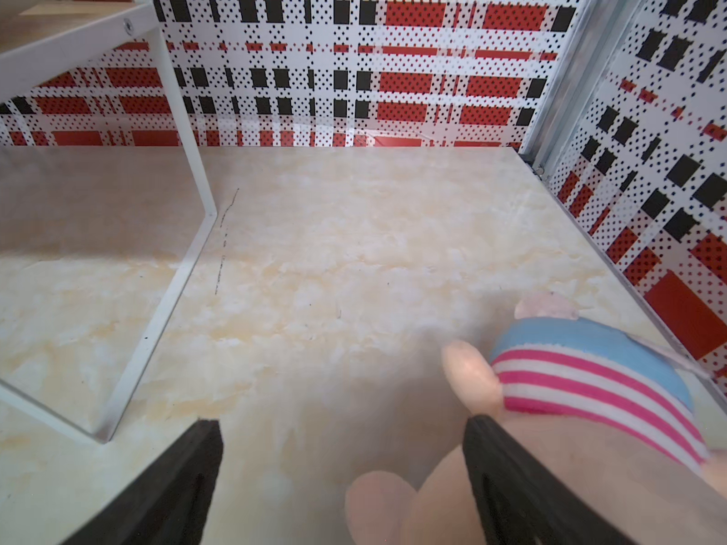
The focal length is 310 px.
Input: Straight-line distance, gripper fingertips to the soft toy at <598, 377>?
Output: 11.3 cm
